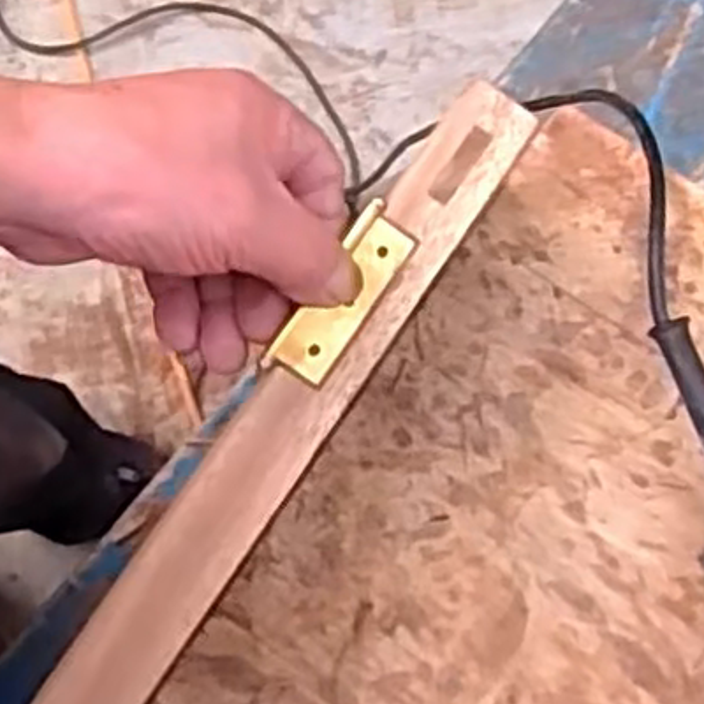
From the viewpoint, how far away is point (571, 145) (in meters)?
0.508

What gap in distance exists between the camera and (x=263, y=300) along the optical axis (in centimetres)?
40.0

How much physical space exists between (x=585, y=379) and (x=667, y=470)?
5.0 cm

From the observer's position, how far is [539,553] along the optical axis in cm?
49.2

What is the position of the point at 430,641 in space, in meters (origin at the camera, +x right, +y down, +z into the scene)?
(0.032, 0.116, 0.489)

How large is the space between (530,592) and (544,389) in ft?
0.271

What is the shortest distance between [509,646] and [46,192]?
27.2 cm

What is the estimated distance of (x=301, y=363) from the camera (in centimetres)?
39.8

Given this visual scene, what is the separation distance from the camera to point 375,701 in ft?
1.598

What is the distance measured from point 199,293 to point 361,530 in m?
0.139

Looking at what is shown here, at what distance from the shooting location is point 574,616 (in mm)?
488

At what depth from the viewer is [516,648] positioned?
1.599 ft

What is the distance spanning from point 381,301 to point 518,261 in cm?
12.6

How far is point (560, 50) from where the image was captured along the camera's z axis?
0.739 metres

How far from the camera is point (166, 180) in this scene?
34.0 cm

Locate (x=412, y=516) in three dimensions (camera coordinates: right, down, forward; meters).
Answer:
(0.026, 0.067, 0.495)

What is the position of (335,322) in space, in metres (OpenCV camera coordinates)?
(-0.005, -0.010, 0.399)

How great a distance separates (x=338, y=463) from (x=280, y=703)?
0.316 ft
